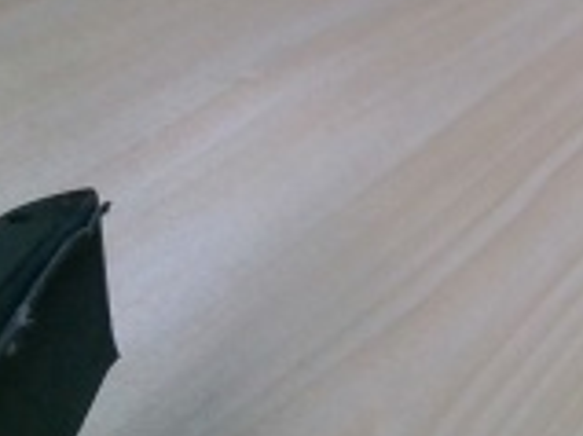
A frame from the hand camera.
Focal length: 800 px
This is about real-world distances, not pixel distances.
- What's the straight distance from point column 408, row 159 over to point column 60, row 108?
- Approximately 3 inches.
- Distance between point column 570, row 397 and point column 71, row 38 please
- Approximately 5 inches.
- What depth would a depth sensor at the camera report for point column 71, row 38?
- Approximately 7 inches.
